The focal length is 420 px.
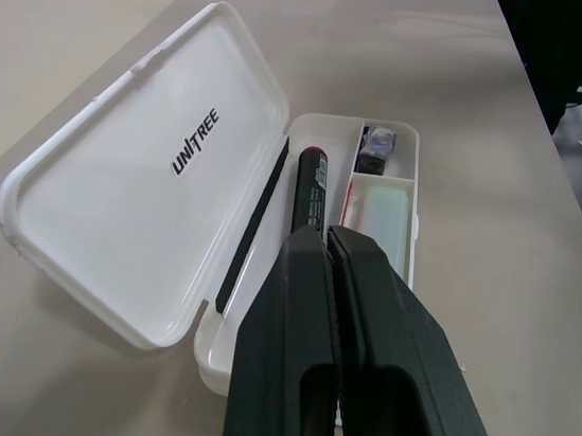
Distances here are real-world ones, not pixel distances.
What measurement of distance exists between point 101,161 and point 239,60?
0.119 meters

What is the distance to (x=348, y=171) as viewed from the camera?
26.5cm

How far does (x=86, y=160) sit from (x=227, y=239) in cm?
7.9

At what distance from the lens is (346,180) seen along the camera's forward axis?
26.0cm

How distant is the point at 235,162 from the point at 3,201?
0.384ft

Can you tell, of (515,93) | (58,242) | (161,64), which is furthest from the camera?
(515,93)

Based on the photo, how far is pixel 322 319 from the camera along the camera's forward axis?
66 mm

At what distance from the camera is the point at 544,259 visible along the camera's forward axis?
21.8cm

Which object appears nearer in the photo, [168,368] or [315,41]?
[168,368]

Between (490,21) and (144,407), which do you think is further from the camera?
(490,21)

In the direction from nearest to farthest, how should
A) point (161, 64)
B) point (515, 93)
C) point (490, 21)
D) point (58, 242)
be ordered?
1. point (58, 242)
2. point (161, 64)
3. point (515, 93)
4. point (490, 21)

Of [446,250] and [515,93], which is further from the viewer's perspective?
[515,93]

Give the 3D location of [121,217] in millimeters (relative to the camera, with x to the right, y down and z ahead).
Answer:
(-65, 0, 160)

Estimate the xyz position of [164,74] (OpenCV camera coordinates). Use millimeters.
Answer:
(-56, -64, 185)

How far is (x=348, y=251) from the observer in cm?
7.9

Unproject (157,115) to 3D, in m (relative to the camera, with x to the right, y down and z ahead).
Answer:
(-0.058, -0.044, 0.180)

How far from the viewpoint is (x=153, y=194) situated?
0.572 ft

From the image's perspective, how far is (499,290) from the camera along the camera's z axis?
204 mm

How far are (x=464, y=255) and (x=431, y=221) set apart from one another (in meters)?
0.030

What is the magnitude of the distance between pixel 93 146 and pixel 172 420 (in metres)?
0.112

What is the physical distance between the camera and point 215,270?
19.8 cm

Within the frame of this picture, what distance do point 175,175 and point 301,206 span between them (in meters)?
0.073

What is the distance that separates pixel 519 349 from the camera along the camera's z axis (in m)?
0.181
